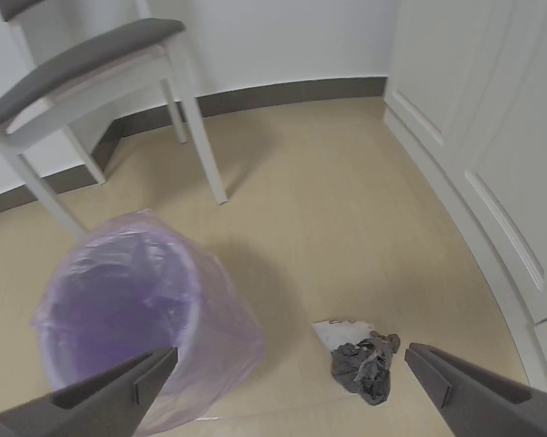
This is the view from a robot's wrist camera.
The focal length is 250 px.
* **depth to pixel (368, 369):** 25.2 centimetres
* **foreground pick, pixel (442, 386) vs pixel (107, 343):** pixel (442, 386)
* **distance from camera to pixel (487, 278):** 42.8 centimetres
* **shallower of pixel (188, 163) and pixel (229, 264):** pixel (229, 264)
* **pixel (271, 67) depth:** 84.1 centimetres
